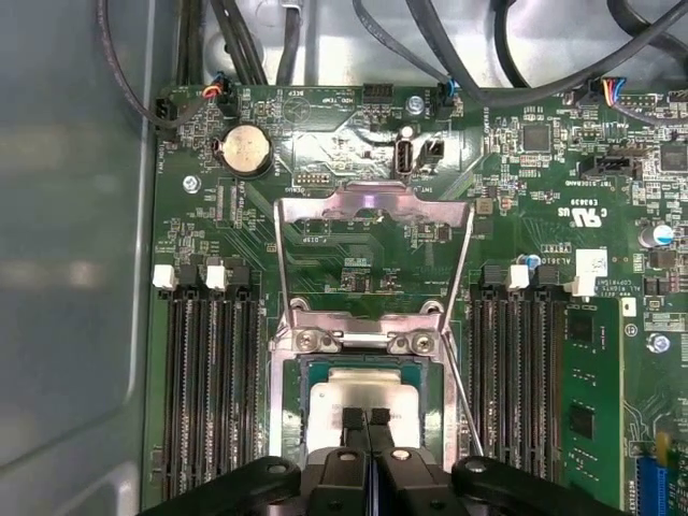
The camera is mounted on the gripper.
(1) what is distance of the cpu @ (335, 402) to the camera
A: 8.1 centimetres
B: 16.1 centimetres
Solution: B
(2) Depth to the spot at pixel (72, 281), please.
A: 84.7 centimetres
B: 45.7 centimetres
C: 24.7 centimetres
D: 13.3 centimetres
Solution: D
(3) At what distance from the camera does the spot at pixel (532, 461) appear?
A: 11.4 centimetres
B: 16.9 centimetres
Solution: B
(4) How far is the spot at pixel (47, 111) from me, looking through this camera?
A: 6.7 centimetres
B: 38.3 centimetres
C: 11.9 centimetres
D: 21.4 centimetres
Solution: C
(5) the camera and the spot at pixel (199, 442) less than 39 centimetres apart?
A: Yes
B: No
Solution: A
